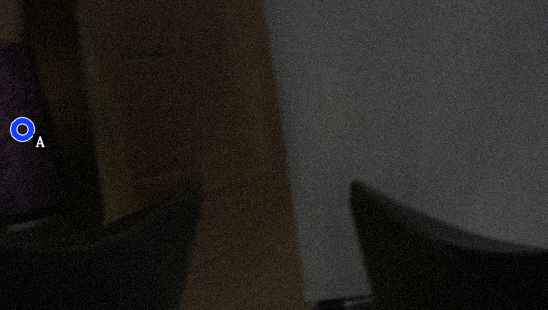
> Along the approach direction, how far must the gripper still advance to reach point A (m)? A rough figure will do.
about 0.06 m
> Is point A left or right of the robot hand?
left
